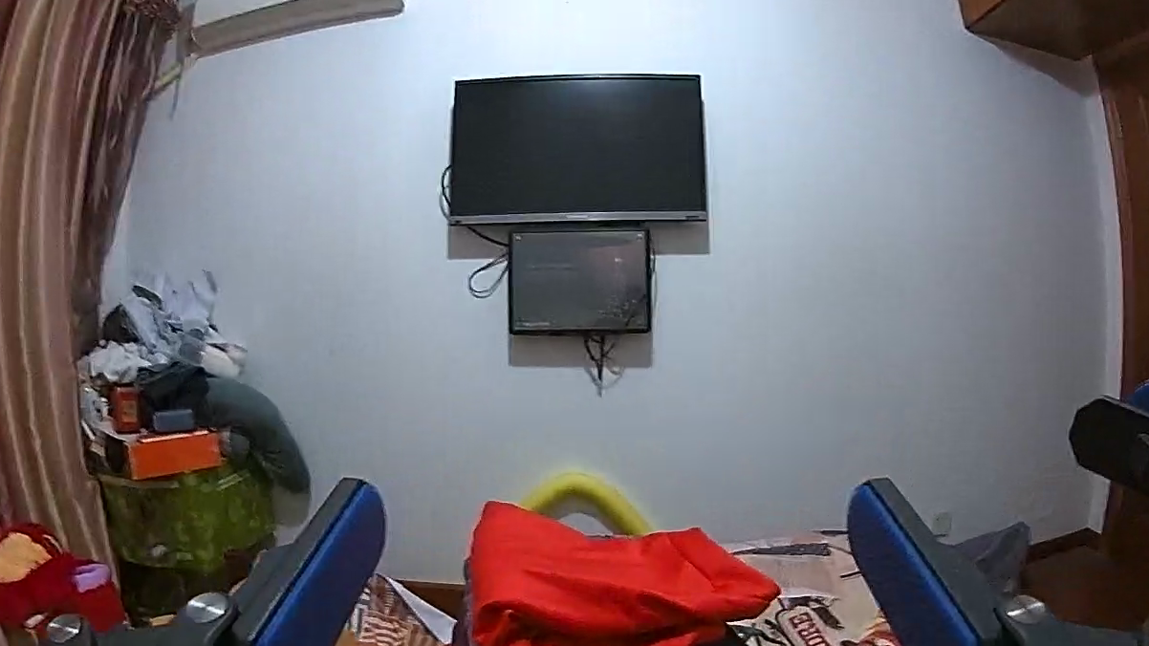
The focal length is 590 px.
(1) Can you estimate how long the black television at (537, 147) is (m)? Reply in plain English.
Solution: I'd put the black television at (537, 147) at 0.72 m.
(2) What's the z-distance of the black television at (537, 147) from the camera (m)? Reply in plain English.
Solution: It's 1.58 m away.
